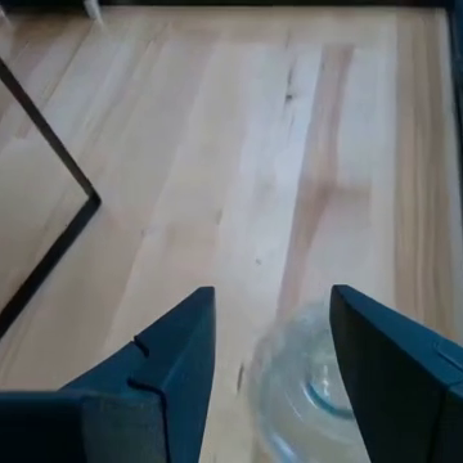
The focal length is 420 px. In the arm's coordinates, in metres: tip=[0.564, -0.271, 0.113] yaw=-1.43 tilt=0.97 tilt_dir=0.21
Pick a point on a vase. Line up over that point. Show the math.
Vase: pixel (302, 378)
Spot straight below the gripper: (282, 398)
Gap right in the picture ≈ 0.010 m
Gap up in the picture ≈ 0.009 m
Picture right, in the arm's axes = (cos(yaw), sin(yaw)) = (cos(-1.43), sin(-1.43)) = (0.140, -0.990)
Picture up, in the arm's axes = (-sin(yaw), cos(yaw)) = (0.990, 0.140)
Move = gap right × picture right + gap up × picture up = 0.010 × (0.140, -0.990) + 0.009 × (0.990, 0.140) = (0.010, -0.009) m
New position = tip + move = (0.564, -0.271) + (0.010, -0.009) = (0.574, -0.280) m
Length of the move = √(0.010² + (-0.009)²) = 0.013 m
Lined up before moving (within 0.02 m)? 0.013 < 0.02, so yes
